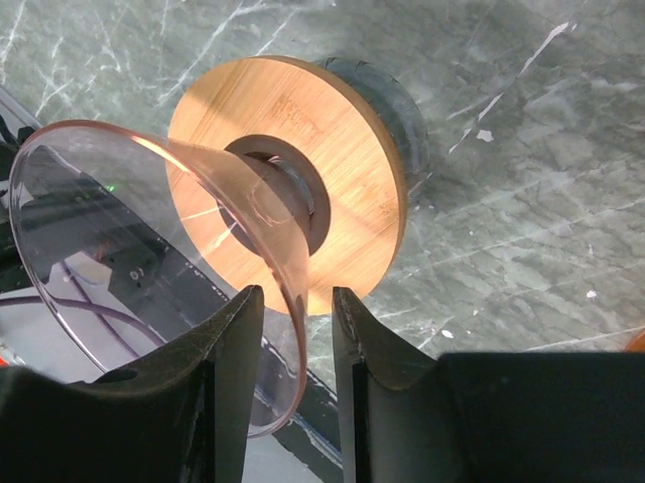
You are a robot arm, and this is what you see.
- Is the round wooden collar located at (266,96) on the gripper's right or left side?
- For the round wooden collar located at (266,96), it's left.
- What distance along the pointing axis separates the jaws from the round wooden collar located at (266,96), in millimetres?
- Roughly 73 millimeters ahead of the tips.
